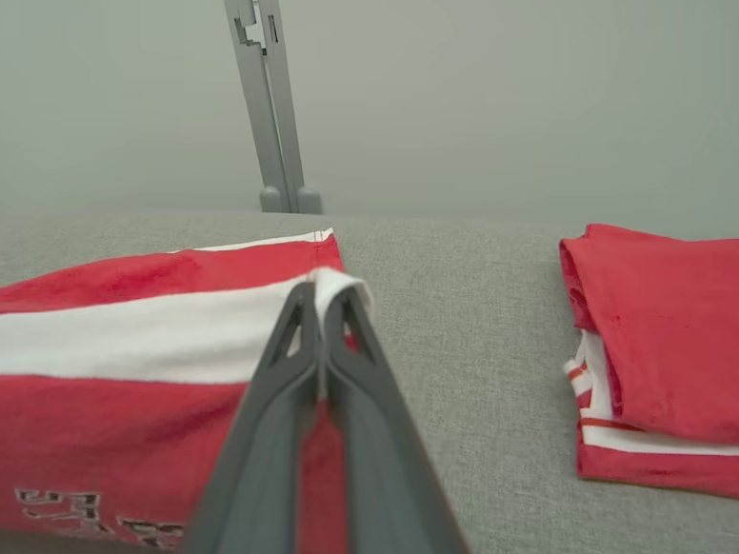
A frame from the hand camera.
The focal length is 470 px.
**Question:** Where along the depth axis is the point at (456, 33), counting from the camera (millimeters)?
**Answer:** 606 mm

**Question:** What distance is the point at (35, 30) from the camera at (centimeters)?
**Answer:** 67.3 cm

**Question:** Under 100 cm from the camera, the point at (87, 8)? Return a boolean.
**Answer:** true

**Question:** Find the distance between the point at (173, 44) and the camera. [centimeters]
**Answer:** 66.2 cm

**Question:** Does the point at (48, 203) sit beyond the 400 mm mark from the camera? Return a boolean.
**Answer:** true

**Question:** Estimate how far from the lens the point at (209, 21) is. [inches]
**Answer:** 25.1 in

